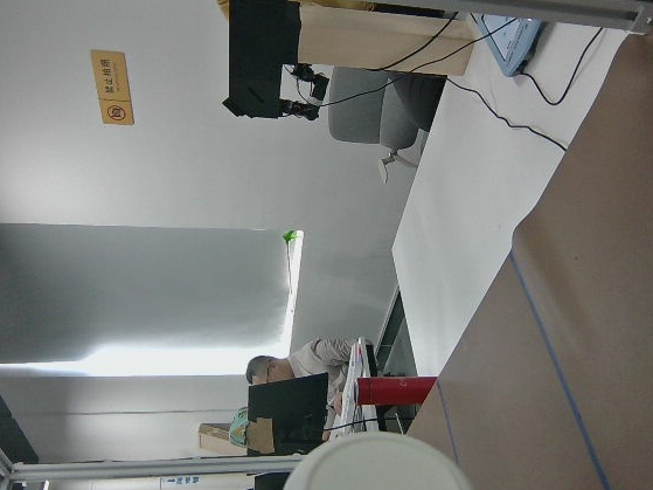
- camera range to the point at (462, 94): 126.4 cm
- camera-to-point at (575, 195) distance: 64.8 cm
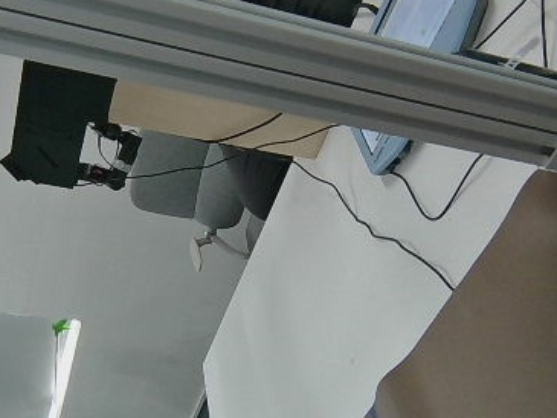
- camera range to the point at (363, 279): 110.5 cm
- camera-to-point at (49, 107) distance: 116.6 cm
